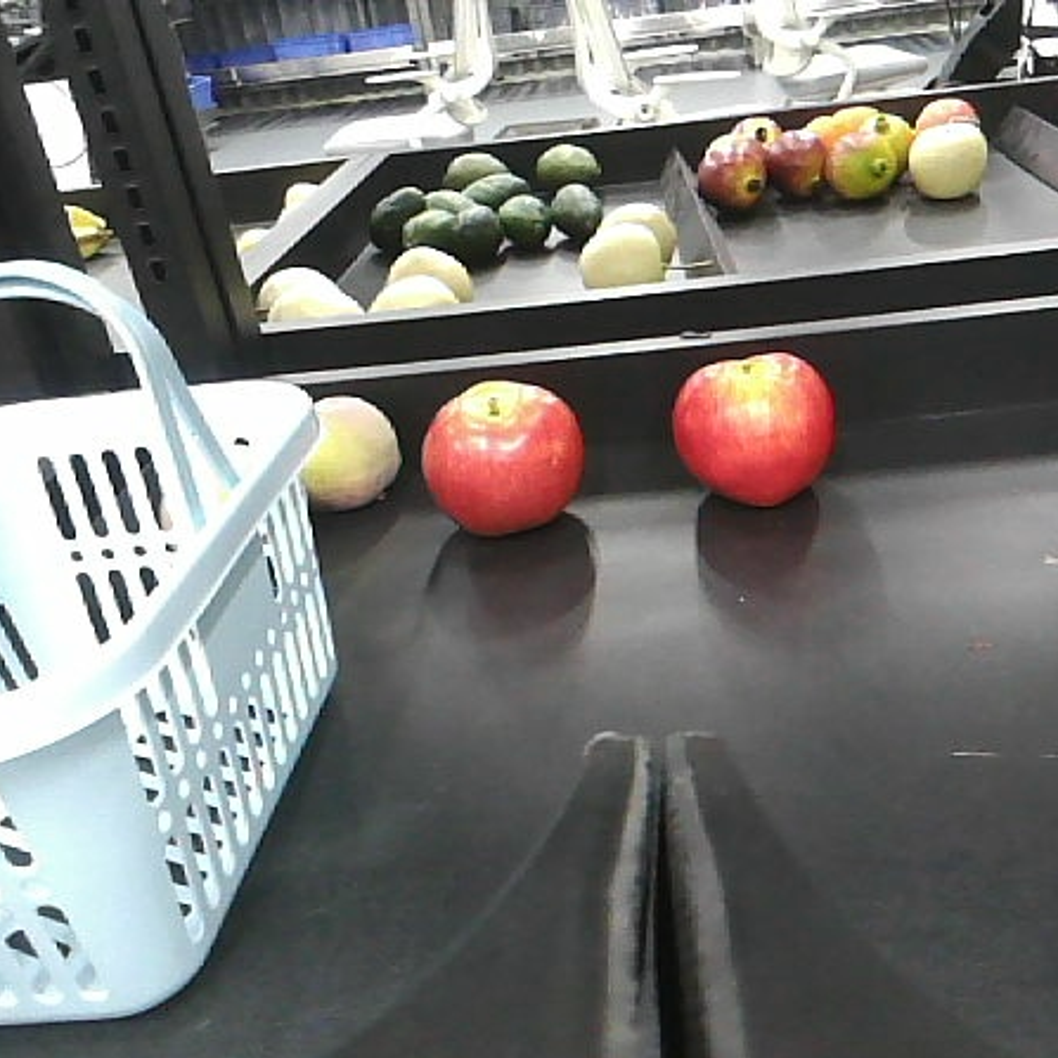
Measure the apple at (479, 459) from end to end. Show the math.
Real size ~ 9.7 cm
Opposite edges: (422, 459), (583, 459)
Size in the image = 583 - 422 = 161 px
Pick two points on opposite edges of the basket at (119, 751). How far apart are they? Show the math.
Real size ~ 25.0 cm
Opposite edges: (119, 299), (119, 1014)
Size in the image = 1014 - 299 = 715 px
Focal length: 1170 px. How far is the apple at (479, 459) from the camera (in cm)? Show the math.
Depth = focal length * real size / size in the image = 1170 * 9.7 / 161 = 70.5 cm
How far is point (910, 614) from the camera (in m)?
0.60
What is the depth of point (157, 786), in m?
0.41
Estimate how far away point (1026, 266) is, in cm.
88.4
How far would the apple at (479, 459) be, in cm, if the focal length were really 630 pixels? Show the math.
Depth = focal length * real size / size in the image = 630 * 9.7 / 161 = 38.0 cm
